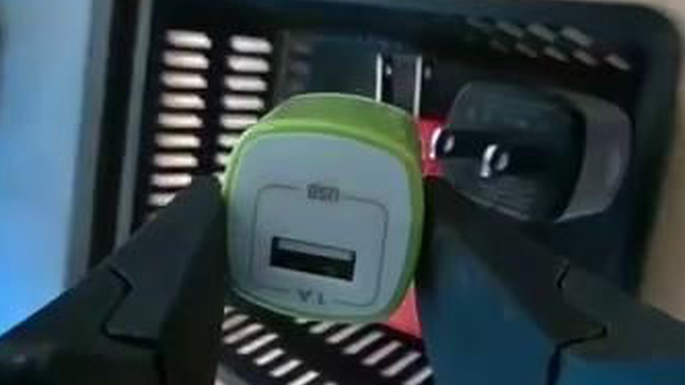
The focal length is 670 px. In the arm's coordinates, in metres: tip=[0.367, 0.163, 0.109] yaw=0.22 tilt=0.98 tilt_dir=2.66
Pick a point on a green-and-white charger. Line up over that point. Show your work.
Green-and-white charger: pixel (323, 217)
Spot straight below the gripper: (322, 220)
Error right in the picture: about 0.012 m
Error up in the picture: about 0.000 m
Picture right, in the arm's axes = (cos(yaw), sin(yaw)) = (cos(0.22), sin(0.22)) = (0.976, 0.218)
Picture up, in the arm's axes = (-sin(yaw), cos(yaw)) = (-0.218, 0.976)
Move = error right * picture right + error up * picture up = 0.012 * (0.976, 0.218) + 0.000 * (-0.218, 0.976) = (0.012, 0.003) m
New position = tip + move = (0.367, 0.163) + (0.012, 0.003) = (0.379, 0.166) m
Length of the move = sqrt(0.012^2 + 0.003^2) = 0.012 m
Lined up before the move (within 0.02 m)? 0.012 < 0.02, so yes
